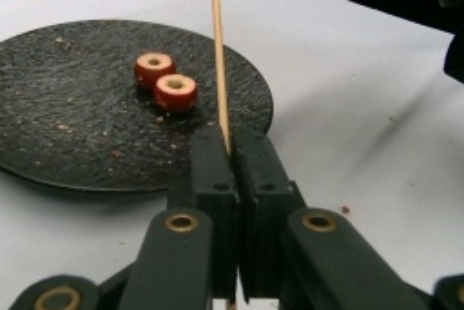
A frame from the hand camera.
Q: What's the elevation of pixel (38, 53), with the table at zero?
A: Its height is 1.7 cm.
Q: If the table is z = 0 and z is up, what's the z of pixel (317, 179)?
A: It's 0.0 cm up.
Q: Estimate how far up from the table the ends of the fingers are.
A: I'd estimate 8.9 cm.
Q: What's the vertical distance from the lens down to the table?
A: It's 16.4 cm up.
